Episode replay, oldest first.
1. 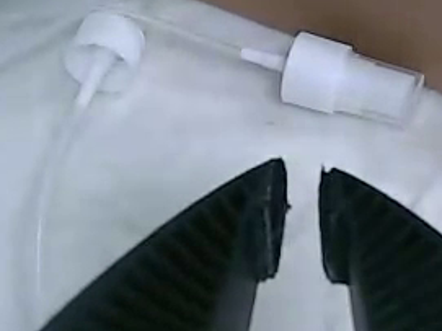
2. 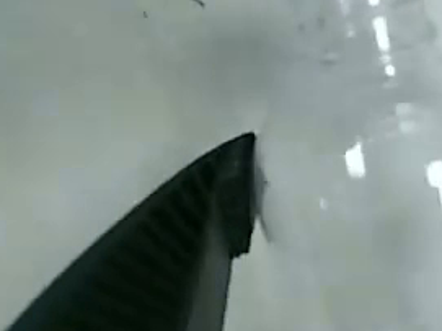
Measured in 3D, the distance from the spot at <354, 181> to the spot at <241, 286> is 37 millimetres.
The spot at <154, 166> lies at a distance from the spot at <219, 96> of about 19 millimetres.
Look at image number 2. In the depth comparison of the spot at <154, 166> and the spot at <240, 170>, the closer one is the spot at <240, 170>.
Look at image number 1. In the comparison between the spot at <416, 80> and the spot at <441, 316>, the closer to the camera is the spot at <441, 316>.
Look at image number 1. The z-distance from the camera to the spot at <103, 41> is 256 millimetres.
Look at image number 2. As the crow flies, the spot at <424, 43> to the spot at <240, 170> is 45 millimetres.
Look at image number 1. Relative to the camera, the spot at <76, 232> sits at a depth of 233 millimetres.
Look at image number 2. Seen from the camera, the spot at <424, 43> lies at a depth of 140 millimetres.
